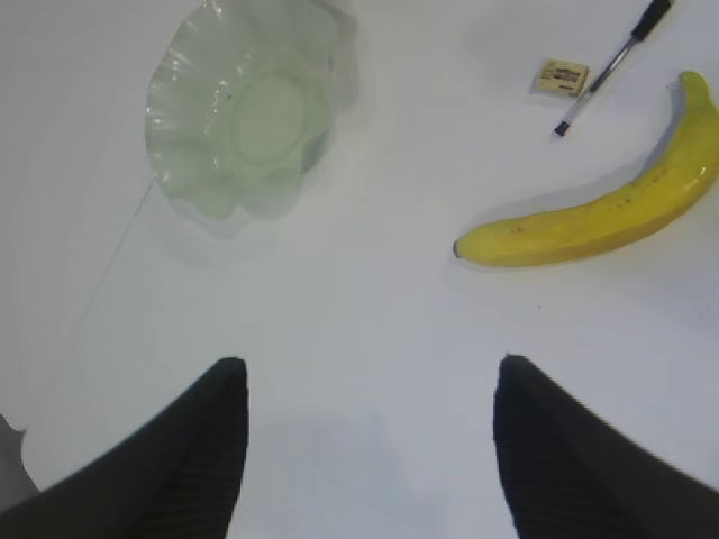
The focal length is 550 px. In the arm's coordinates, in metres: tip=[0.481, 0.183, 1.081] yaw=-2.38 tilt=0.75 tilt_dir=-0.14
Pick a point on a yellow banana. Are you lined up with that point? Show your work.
Yellow banana: pixel (595, 209)
Going straight down, the gripper lands at: (589, 376)
Error right in the picture ≈ 0.017 m
Error up in the picture ≈ 0.107 m
Picture right, in the arm's axes = (cos(yaw), sin(yaw)) = (cos(-2.38), sin(-2.38)) = (-0.724, -0.690)
Picture up, in the arm's axes = (-sin(yaw), cos(yaw)) = (0.690, -0.724)
Move = error right × picture right + error up × picture up = 0.017 × (-0.724, -0.690) + 0.107 × (0.690, -0.724) = (0.062, -0.089) m
Target = tip + move = (0.481, 0.183) + (0.062, -0.089) = (0.543, 0.094) m
Distance to move = √(0.062² + (-0.089)²) = 0.108 m
Lined up (within 0.02 m)? 0.108 ≥ 0.02, so no
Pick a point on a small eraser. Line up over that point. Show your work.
Small eraser: pixel (561, 76)
Going straight down, the gripper lands at: (589, 376)
Error right in the picture ≈ -0.003 m
Error up in the picture ≈ 0.216 m
Picture right, in the arm's axes = (cos(yaw), sin(yaw)) = (cos(-2.38), sin(-2.38)) = (-0.724, -0.690)
Picture up, in the arm's axes = (-sin(yaw), cos(yaw)) = (0.690, -0.724)
Move = error right × picture right + error up × picture up = -0.003 × (-0.724, -0.690) + 0.216 × (0.690, -0.724) = (0.151, -0.154) m
Target = tip + move = (0.481, 0.183) + (0.151, -0.154) = (0.632, 0.029) m
Distance to move = √(0.151² + (-0.154)²) = 0.216 m
Lined up already (within 0.02 m)? 0.216 ≥ 0.02, so no
